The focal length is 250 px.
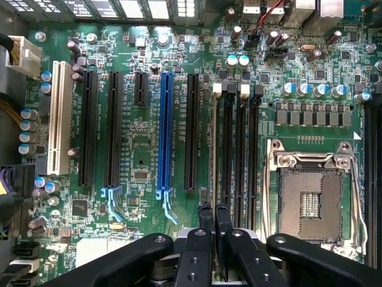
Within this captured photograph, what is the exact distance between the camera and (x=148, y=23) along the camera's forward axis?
20.3 centimetres

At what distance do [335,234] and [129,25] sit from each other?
23.4cm

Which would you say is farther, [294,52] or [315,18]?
[294,52]

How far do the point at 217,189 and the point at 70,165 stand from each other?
0.385 ft

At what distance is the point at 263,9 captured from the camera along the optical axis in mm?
193

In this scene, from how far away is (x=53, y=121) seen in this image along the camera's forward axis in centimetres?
18.4

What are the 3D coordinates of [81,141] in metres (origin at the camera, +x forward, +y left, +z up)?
(0.189, 0.084, 0.001)

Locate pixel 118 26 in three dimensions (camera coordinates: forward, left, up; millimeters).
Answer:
(202, 59, 96)

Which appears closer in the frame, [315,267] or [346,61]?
[315,267]

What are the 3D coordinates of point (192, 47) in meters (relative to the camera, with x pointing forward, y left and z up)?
(0.201, -0.002, 0.078)

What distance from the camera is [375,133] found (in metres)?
0.19

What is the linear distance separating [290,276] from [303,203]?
0.11 metres

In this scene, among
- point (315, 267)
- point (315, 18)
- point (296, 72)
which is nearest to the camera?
point (315, 267)

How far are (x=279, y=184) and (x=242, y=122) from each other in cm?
5.7

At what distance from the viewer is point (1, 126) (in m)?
0.18

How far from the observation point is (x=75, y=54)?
7.89 inches

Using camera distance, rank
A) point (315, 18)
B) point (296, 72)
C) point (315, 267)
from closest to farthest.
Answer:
point (315, 267)
point (315, 18)
point (296, 72)

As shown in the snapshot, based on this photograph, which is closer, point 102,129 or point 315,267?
point 315,267

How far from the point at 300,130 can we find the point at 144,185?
132 millimetres

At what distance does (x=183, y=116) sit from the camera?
0.652 feet

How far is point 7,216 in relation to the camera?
14.4 cm

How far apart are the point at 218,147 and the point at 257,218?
2.46 inches

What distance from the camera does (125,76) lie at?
0.20 m
